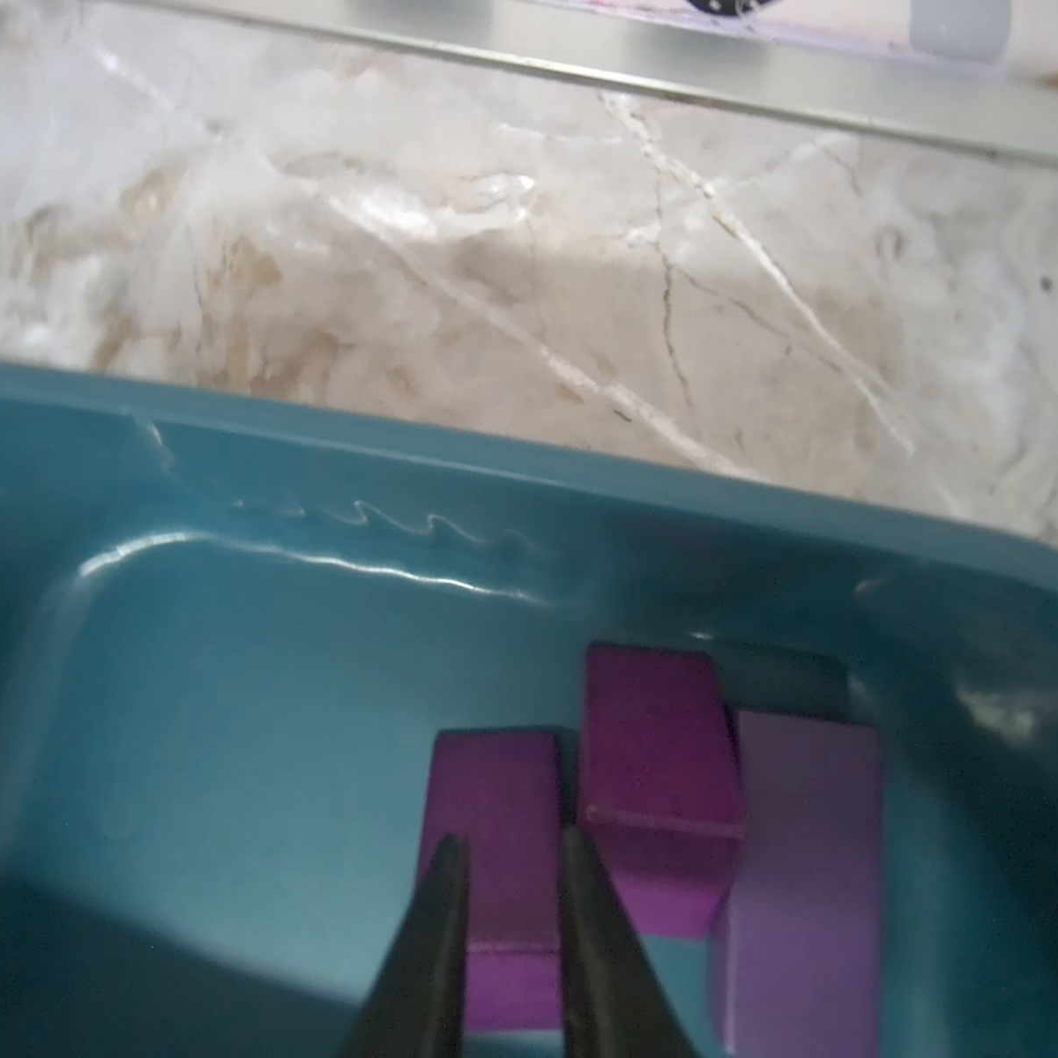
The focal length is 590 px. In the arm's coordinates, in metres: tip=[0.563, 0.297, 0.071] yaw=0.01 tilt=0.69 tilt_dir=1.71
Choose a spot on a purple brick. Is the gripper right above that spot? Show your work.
Purple brick: at (794, 945)
Where the gripper would land: (531, 823)
Gap right in the picture ≈ 0.050 m
Gap up in the picture ≈ -0.019 m
Picture right, in the arm's axes = (cos(yaw), sin(yaw)) = (cos(0.01), sin(0.01)) = (1.000, 0.010)
Picture up, in the arm's axes = (-sin(yaw), cos(yaw)) = (-0.010, 1.000)
Move = gap right · picture right + gap up · picture up = 0.050 · (1.000, 0.010) + (-0.019) · (-0.010, 1.000) = (0.050, -0.018) m
New position = tip + move = (0.563, 0.297) + (0.050, -0.018) = (0.613, 0.279) m
Distance to move = √(0.050² + (-0.018)²) = 0.053 m
Lined up (within 0.02 m)? 0.053 ≥ 0.02, so no
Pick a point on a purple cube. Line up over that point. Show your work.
Purple cube: at (495, 799)
Where the gripper would land: (531, 823)
Gap right in the picture ≈ -0.008 m
Gap up in the picture ≈ 0.003 m
Picture right, in the arm's axes = (cos(yaw), sin(yaw)) = (cos(0.01), sin(0.01)) = (1.000, 0.010)
Picture up, in the arm's axes = (-sin(yaw), cos(yaw)) = (-0.010, 1.000)
Move = gap right · picture right + gap up · picture up = -0.008 · (1.000, 0.010) + 0.003 · (-0.010, 1.000) = (-0.008, 0.003) m
New position = tip + move = (0.563, 0.297) + (-0.008, 0.003) = (0.555, 0.300) m
Distance to move = √((-0.008)² + 0.003²) = 0.009 m
Already lined up (within 0.02 m)? 0.009 < 0.02, so yes
